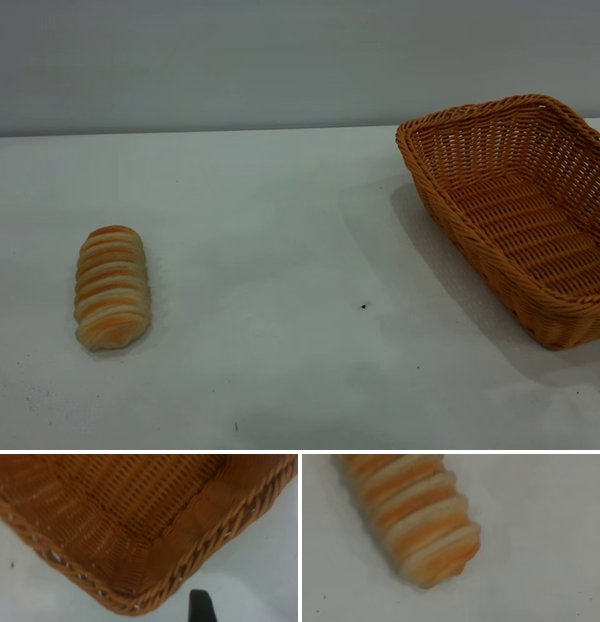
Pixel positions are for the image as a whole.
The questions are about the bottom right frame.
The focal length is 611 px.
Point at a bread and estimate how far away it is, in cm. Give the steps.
Position in the image: (402, 482)
Edge pixels: (354, 498), (443, 454)
Apparent span = √((443 - 354)² + (498 - 454)²) = 99 px
Actual span ≈ 6.3 cm
Depth = focal length × actual span / apparent span = 611 × 6.3 / 99 = 38.9 cm
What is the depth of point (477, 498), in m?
0.43
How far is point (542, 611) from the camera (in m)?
0.42
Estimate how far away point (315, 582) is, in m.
0.40
